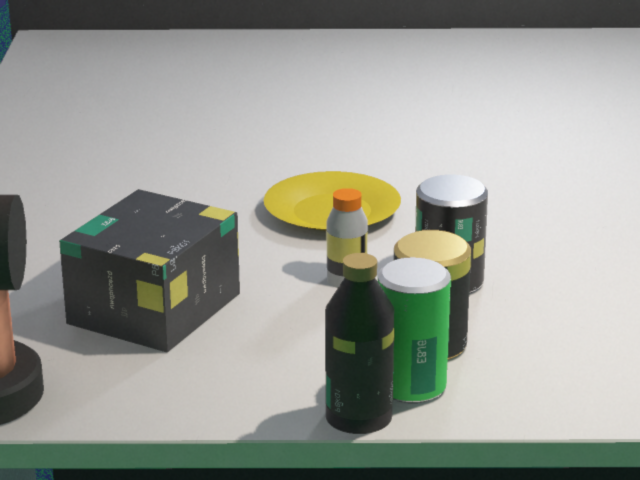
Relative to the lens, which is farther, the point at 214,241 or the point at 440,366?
the point at 214,241

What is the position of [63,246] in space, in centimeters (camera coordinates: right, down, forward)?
(-25.3, 0.6, 157.4)

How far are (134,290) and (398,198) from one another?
1.338ft

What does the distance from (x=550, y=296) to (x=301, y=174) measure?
38.0 centimetres

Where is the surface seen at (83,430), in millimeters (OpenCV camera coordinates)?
(-213, 172, 1441)

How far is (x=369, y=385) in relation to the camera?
141.3 cm

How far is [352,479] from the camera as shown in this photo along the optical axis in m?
2.799

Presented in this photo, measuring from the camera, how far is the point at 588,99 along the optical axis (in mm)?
2166

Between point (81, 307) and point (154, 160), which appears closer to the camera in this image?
point (81, 307)

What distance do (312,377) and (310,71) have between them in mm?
832

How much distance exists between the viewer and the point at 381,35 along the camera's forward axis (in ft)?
7.890

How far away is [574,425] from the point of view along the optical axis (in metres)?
1.445

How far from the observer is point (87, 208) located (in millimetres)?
1862

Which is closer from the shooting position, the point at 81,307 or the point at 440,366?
the point at 440,366

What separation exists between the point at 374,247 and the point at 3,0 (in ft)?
1.657

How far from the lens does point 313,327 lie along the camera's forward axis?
160.8cm

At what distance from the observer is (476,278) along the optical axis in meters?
1.663
